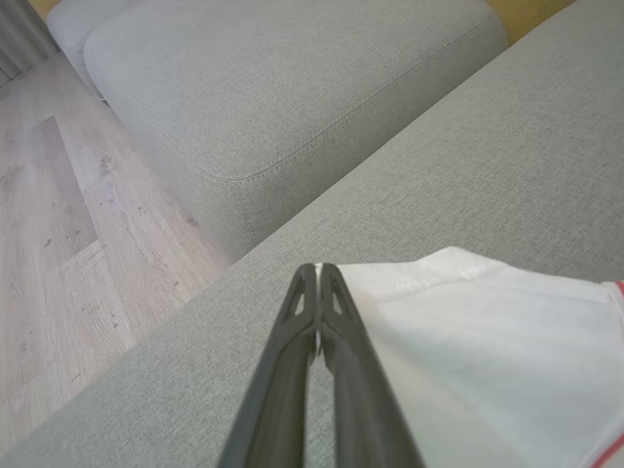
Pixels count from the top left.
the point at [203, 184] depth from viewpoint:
0.410 metres.
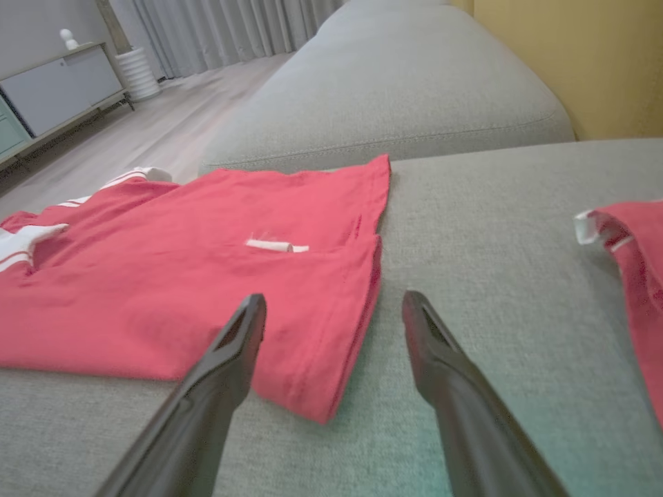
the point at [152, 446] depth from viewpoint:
0.058 metres.
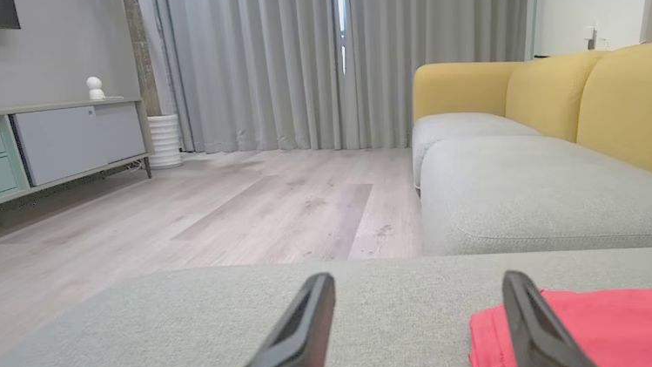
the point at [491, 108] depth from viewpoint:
2.677 metres.
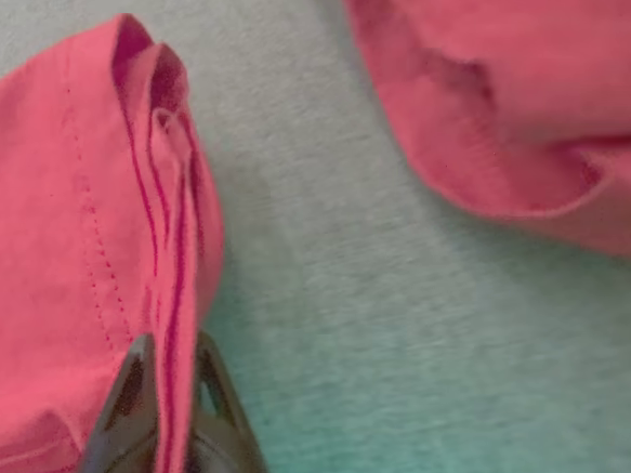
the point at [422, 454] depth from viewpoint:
0.100 metres.
